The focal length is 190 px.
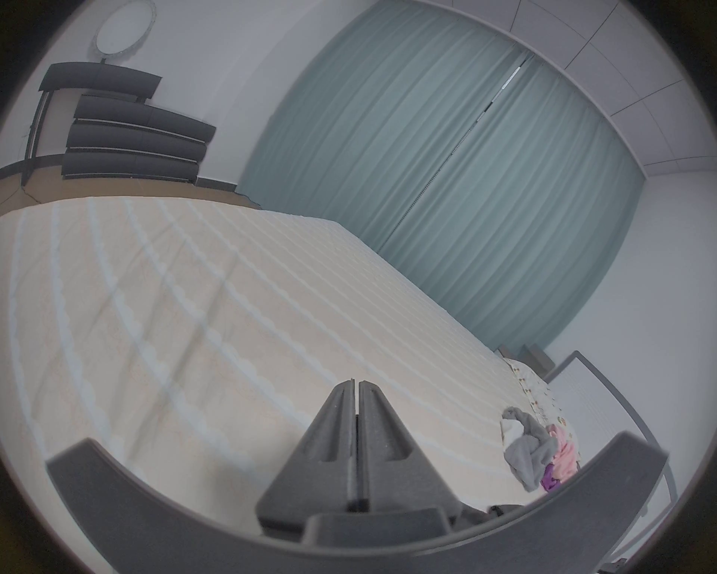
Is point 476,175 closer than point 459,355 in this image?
No

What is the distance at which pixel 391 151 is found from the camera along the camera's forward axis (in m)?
1.25

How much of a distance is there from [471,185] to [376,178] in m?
0.69

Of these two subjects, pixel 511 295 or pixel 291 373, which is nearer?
pixel 291 373

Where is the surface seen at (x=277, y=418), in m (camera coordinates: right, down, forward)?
(-0.082, 0.136, 0.168)

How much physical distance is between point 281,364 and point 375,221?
53.21 inches

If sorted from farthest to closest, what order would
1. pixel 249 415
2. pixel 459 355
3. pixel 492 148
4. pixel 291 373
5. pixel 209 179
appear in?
pixel 209 179 → pixel 492 148 → pixel 459 355 → pixel 291 373 → pixel 249 415

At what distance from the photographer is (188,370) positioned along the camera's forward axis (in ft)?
0.47

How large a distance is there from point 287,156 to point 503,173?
177.2cm

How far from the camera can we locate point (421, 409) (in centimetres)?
30.2

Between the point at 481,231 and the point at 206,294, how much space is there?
153.0 centimetres

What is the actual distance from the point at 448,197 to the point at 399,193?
1.160 feet

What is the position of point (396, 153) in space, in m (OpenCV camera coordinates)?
(0.287, -0.988, 1.242)

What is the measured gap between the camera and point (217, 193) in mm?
1469

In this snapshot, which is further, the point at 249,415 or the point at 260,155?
the point at 260,155

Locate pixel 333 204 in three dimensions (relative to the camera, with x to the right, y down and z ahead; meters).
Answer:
(-0.192, -0.666, 1.482)

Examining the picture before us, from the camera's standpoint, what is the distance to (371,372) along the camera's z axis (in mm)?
312

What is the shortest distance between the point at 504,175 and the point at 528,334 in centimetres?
130.5

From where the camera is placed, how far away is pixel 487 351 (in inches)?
39.60

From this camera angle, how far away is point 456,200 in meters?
1.21

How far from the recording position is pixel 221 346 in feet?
0.62

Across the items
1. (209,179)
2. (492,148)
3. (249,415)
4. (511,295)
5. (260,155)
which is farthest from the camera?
(260,155)

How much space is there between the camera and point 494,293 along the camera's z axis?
1290mm
